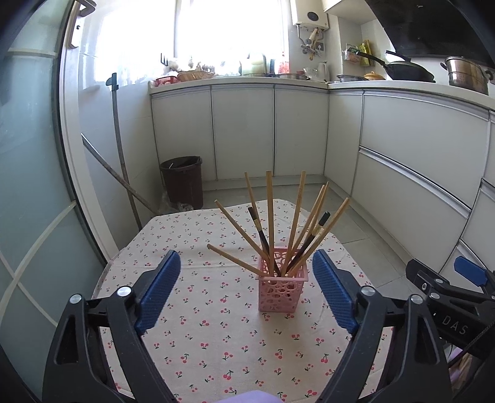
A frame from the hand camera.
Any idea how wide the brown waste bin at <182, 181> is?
Around 8.8 in.
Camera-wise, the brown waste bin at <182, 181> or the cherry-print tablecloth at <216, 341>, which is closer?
The cherry-print tablecloth.
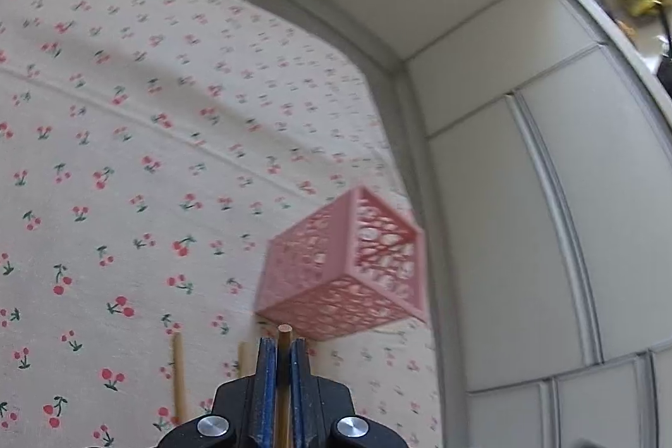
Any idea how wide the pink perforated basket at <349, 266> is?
Around 5.0 in.
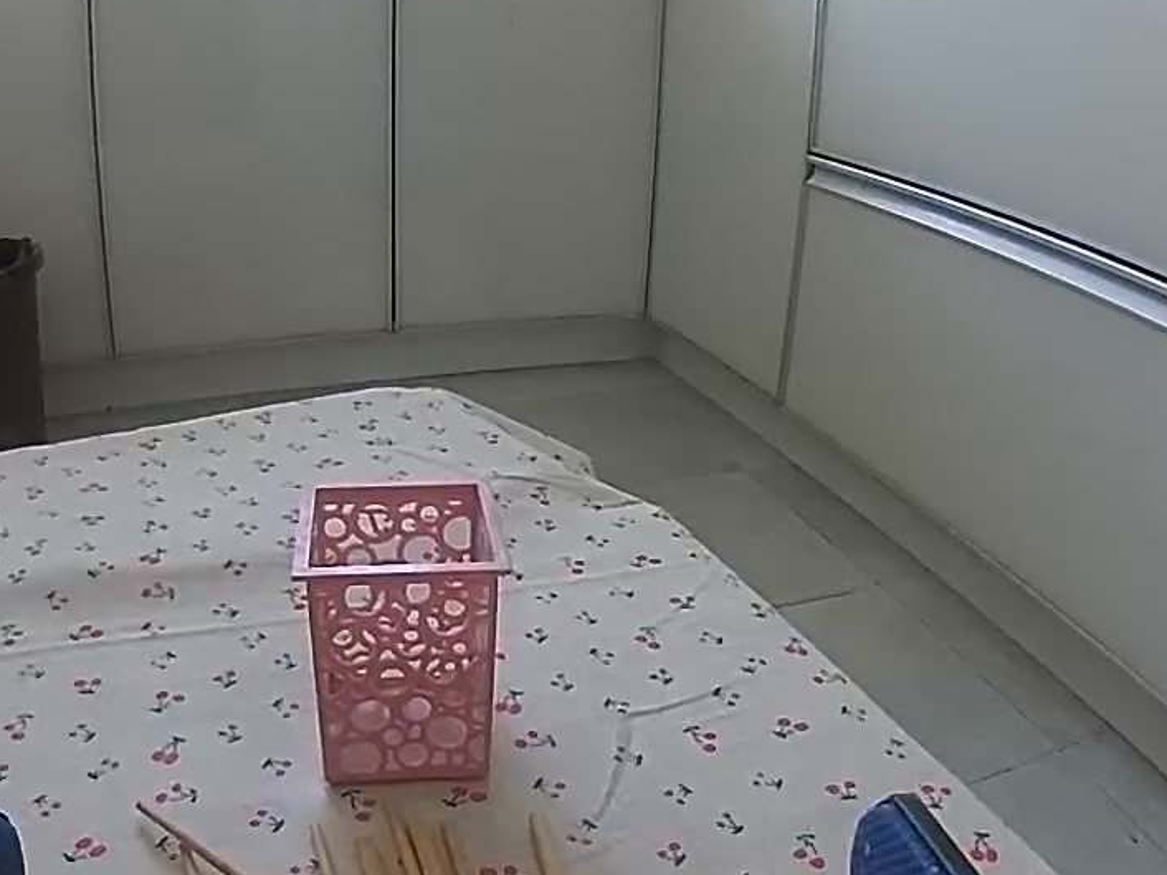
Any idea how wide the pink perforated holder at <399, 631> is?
Around 2.8 in.
